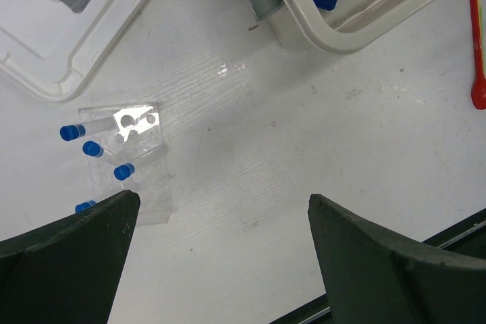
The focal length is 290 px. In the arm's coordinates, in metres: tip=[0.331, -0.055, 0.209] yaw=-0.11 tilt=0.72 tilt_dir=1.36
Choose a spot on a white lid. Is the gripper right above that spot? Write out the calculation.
White lid: at (41, 42)
Spot straight below the gripper: (214, 151)
Error right in the picture ≈ -0.184 m
Error up in the picture ≈ 0.119 m
Picture right, in the arm's axes = (cos(yaw), sin(yaw)) = (cos(-0.11), sin(-0.11)) = (0.994, -0.110)
Picture up, in the arm's axes = (-sin(yaw), cos(yaw)) = (0.110, 0.994)
Move = error right × picture right + error up × picture up = -0.184 × (0.994, -0.110) + 0.119 × (0.110, 0.994) = (-0.170, 0.139) m
Goal = tip + move = (0.331, -0.055) + (-0.170, 0.139) = (0.161, 0.084) m
Length of the move = √((-0.170)² + 0.139²) = 0.220 m
Lined up (within 0.02 m)? 0.220 ≥ 0.02, so no
